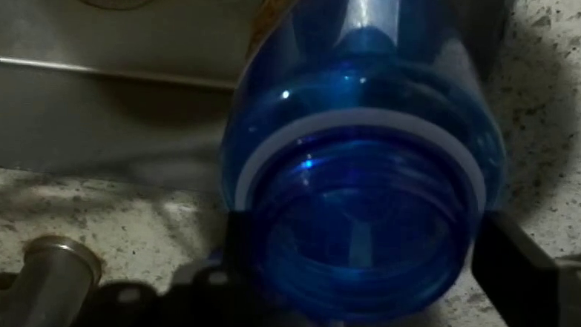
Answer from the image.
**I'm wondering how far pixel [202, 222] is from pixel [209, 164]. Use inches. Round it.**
They're about 2 in apart.

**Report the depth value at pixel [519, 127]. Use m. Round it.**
It's 0.30 m away.

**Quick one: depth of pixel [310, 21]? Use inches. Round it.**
It's about 7 in away.

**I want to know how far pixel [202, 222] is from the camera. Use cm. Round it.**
About 37 cm.

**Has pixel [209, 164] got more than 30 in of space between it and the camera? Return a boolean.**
False

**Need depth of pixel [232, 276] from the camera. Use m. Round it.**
The camera is 0.12 m from pixel [232, 276].

